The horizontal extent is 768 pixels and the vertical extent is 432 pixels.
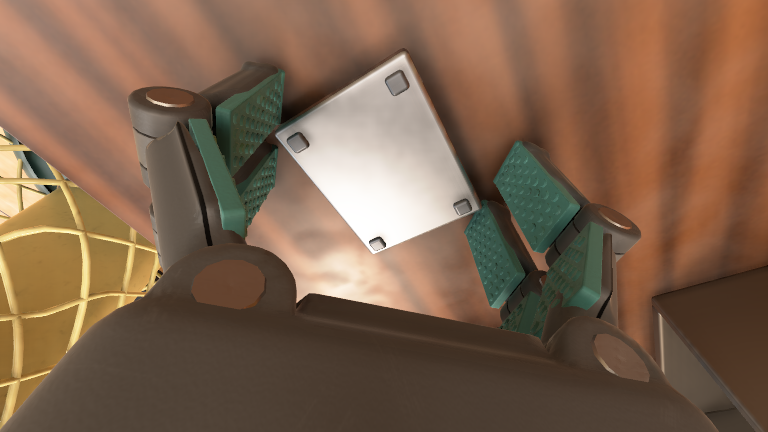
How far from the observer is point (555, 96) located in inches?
4.65

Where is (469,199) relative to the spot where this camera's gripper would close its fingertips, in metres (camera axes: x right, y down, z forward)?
(0.035, 0.010, 0.009)

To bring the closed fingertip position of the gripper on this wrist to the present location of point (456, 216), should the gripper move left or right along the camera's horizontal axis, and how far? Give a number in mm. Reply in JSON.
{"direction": "right", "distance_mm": 31}

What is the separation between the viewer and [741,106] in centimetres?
12.0

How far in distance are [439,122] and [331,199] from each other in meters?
0.06

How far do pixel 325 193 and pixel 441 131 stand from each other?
5.4 cm

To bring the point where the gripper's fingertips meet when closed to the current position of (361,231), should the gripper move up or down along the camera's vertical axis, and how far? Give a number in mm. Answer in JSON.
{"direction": "down", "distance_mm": 24}

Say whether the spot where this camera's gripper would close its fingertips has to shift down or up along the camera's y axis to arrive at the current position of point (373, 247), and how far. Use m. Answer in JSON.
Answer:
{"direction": "down", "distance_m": 0.032}

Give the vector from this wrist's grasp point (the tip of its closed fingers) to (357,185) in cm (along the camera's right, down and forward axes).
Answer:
(-1.3, 0.4, 0.5)

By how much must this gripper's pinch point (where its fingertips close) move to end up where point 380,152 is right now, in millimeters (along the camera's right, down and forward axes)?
(-3, -8, -4)

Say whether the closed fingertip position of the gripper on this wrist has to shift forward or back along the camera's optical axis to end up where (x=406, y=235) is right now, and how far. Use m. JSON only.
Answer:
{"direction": "forward", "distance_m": 0.021}

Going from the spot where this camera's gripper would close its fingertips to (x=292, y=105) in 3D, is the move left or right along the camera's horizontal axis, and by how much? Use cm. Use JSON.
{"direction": "left", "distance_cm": 3.7}

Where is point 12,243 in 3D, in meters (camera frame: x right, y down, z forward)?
(-0.692, 0.051, 0.588)

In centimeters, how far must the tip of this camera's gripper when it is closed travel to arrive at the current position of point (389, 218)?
2.4

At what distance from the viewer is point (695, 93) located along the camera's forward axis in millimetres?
117

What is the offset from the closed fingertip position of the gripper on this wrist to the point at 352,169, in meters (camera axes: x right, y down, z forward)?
(-0.015, -0.002, 0.001)

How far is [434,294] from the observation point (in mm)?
186

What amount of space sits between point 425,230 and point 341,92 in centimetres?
7.1

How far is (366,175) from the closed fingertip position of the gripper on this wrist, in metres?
0.009

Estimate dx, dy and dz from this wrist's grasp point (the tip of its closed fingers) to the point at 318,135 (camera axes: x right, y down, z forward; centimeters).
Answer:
(-2.7, -1.3, -0.8)
